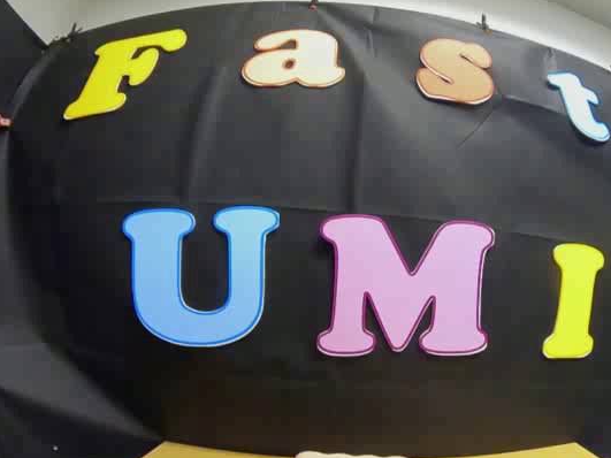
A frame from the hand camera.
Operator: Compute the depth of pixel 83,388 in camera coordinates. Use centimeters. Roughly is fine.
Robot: 63 cm
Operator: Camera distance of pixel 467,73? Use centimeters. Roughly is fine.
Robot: 70 cm
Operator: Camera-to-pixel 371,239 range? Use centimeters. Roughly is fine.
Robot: 63 cm
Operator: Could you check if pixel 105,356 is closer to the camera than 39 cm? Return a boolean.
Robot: false
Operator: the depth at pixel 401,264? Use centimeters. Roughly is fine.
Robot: 62 cm
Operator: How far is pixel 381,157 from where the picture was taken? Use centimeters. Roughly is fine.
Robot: 66 cm
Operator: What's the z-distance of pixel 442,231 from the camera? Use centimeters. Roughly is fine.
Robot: 63 cm
